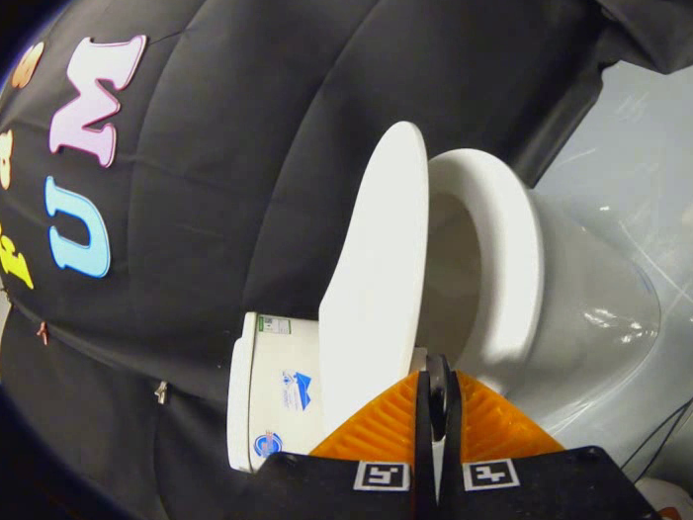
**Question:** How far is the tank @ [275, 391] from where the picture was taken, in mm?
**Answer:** Somewhere near 509 mm.

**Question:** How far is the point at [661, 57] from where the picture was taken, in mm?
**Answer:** Somewhere near 353 mm.

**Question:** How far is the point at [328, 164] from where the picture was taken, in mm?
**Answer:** Somewhere near 727 mm.

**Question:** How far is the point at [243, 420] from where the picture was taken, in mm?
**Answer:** Somewhere near 440 mm.

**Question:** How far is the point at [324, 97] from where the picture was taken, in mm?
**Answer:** Somewhere near 621 mm.

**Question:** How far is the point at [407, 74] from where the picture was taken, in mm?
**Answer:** Somewhere near 603 mm.

